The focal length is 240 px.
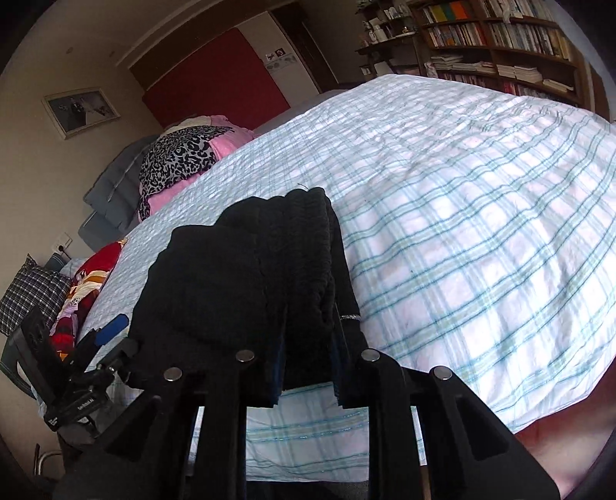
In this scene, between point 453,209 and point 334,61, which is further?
point 334,61

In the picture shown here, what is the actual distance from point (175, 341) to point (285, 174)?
0.369 metres

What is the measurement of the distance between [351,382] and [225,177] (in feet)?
2.354

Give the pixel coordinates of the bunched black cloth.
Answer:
(250, 277)

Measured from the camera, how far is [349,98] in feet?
2.045

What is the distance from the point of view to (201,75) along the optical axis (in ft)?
8.314

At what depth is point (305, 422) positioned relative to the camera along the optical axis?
0.132 metres

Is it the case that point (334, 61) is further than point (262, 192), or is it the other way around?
point (334, 61)

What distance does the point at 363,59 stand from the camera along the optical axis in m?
2.790

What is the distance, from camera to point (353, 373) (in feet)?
0.240

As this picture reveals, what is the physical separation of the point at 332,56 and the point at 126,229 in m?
4.668

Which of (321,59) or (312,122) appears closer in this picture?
(312,122)

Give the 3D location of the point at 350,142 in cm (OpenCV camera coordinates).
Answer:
(8.4, -20.7, 40.9)

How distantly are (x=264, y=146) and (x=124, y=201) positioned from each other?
1400 mm

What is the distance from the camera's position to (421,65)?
167.2 centimetres

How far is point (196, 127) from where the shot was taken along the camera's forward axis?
1352 mm

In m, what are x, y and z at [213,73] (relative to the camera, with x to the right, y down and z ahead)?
(-1.362, -2.628, 2.563)

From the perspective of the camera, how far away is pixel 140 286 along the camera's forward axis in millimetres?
462
